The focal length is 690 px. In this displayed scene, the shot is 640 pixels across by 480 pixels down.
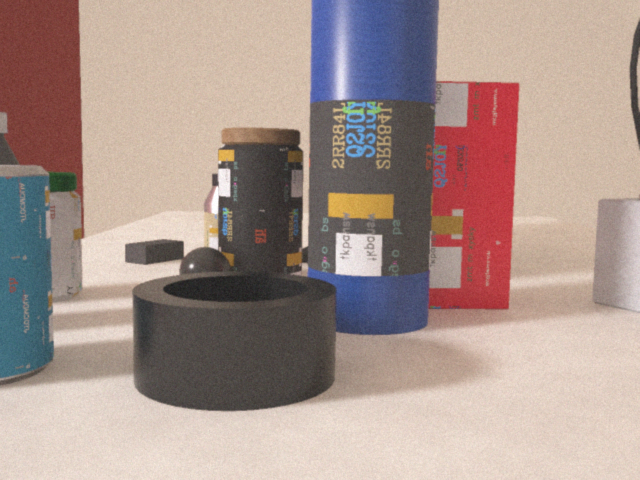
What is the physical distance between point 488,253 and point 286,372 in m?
0.27

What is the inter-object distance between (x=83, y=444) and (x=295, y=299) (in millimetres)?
114

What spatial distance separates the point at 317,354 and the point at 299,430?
1.93 inches

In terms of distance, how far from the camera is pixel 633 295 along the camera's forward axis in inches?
21.47

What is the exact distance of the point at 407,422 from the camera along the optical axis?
307mm

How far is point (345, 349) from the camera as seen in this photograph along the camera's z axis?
1.393ft

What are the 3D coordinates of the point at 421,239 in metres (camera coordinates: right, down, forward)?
(0.069, 0.000, 0.469)

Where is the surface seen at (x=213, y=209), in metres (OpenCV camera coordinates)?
(-0.111, -0.032, 0.718)

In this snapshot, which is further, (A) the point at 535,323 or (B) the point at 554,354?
(A) the point at 535,323

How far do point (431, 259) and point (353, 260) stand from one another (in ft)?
0.35

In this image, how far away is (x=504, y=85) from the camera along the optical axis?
0.53m

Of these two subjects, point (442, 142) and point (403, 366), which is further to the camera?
point (442, 142)

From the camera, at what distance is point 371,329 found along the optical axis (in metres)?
0.46

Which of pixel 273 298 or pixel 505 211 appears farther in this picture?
pixel 505 211

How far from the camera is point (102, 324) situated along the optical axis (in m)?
0.48

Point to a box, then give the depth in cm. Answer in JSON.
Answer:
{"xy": [154, 251], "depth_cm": 75.8}

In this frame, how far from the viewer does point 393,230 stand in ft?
1.49

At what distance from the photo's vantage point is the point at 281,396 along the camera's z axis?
1.062 feet
